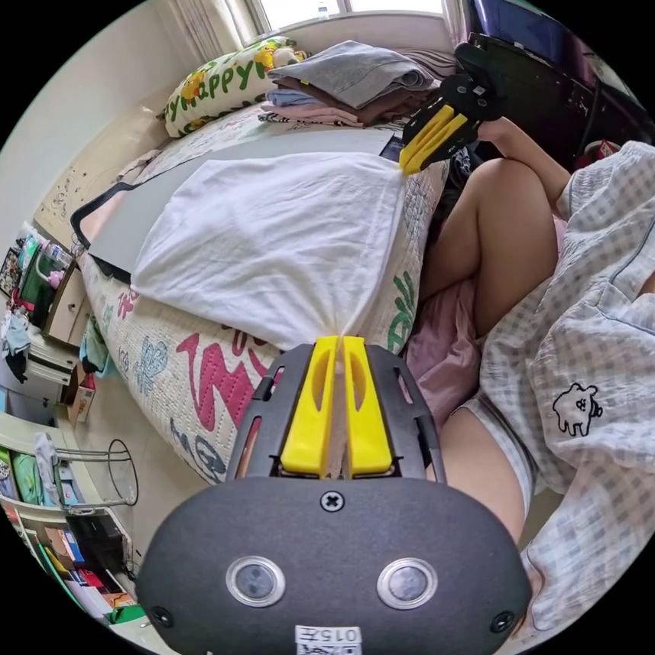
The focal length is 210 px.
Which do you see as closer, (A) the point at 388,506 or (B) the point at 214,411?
(A) the point at 388,506

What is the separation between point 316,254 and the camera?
0.203 metres

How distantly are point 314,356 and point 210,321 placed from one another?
0.625 ft

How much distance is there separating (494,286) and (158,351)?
0.555 meters

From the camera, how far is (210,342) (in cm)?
22.9

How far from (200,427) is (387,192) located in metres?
0.351

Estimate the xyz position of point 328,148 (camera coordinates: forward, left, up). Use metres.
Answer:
(0.296, 0.003, 0.310)

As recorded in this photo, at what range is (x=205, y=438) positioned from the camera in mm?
197

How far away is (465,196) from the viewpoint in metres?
0.323

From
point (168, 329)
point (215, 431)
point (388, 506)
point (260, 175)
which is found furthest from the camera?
point (260, 175)

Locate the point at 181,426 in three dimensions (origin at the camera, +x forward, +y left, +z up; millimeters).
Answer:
(206, 176, -116)

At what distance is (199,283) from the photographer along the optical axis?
0.752ft

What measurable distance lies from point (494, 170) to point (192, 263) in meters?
0.510

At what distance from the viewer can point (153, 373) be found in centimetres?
23.1

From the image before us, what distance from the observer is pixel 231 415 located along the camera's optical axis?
7.90 inches

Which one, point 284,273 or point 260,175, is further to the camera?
point 260,175

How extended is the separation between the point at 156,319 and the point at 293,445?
319mm

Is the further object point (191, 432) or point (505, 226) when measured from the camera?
point (505, 226)

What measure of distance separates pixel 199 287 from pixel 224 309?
5.5 centimetres

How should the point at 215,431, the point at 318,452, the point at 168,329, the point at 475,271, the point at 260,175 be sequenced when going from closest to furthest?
1. the point at 318,452
2. the point at 215,431
3. the point at 168,329
4. the point at 260,175
5. the point at 475,271

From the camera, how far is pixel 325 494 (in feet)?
0.150

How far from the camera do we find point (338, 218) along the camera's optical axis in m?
0.217

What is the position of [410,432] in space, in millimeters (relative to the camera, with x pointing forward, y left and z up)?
(66, -29, -37)
